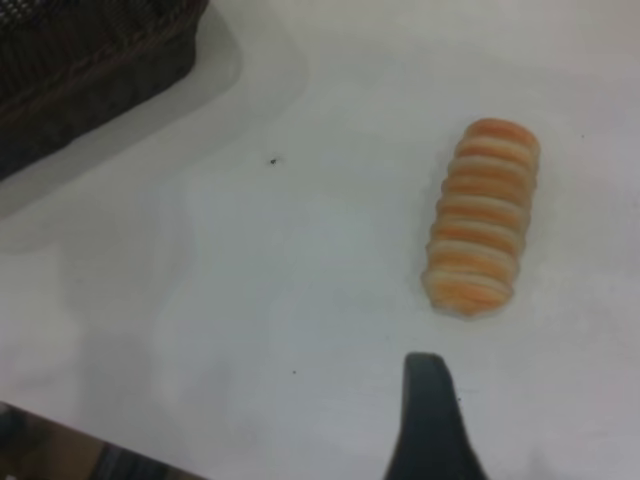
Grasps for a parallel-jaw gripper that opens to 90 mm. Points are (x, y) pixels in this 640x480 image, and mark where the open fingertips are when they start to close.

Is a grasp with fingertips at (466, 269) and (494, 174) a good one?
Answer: No

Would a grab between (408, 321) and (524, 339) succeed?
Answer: No

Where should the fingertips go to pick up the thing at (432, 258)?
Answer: [[420, 209], [542, 235]]

